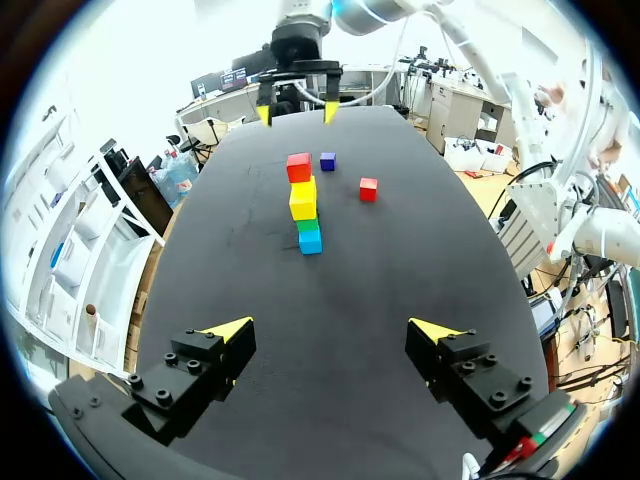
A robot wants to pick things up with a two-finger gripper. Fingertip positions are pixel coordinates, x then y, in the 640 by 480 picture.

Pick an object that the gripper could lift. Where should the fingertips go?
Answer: [[317, 165], [340, 164]]

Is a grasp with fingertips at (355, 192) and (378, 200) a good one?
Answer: Yes

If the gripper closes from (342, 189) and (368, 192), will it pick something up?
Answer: No

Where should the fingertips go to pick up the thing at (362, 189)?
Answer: [[355, 191], [381, 194]]

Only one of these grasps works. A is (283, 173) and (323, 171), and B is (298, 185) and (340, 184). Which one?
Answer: A

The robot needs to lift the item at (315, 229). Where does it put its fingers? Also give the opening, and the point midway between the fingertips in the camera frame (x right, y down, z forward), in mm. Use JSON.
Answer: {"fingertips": [[281, 182], [321, 179]], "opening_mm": 59, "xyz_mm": [-41, -90, 287]}

